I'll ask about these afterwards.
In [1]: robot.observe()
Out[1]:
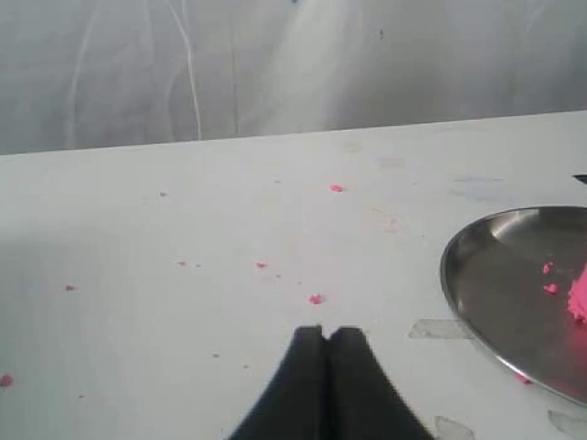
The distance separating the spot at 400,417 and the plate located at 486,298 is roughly 14 inches.
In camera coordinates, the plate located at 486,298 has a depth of 17 inches.
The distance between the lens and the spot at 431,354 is 15 inches.
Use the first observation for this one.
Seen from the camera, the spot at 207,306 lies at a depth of 16 inches.
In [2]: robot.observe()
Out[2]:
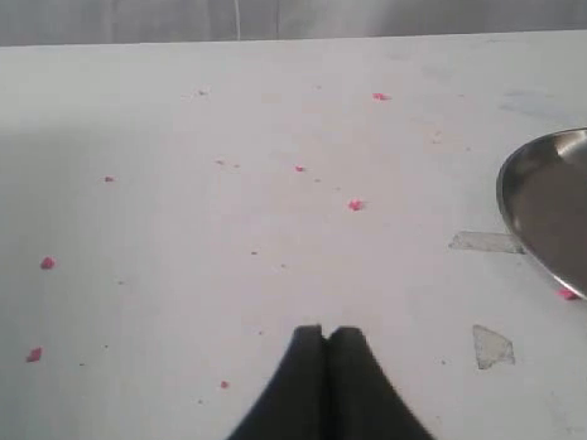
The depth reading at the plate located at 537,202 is 16 inches.
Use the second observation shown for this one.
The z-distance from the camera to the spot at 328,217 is 16 inches.
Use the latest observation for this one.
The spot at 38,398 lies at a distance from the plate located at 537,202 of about 13 inches.
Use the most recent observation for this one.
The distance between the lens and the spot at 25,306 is 13 inches.
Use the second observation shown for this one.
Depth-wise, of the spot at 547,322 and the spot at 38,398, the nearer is the spot at 38,398.
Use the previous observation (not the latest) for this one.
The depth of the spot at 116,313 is 16 inches.
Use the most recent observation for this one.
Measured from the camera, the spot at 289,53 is 26 inches away.
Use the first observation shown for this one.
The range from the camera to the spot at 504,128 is 30 inches.
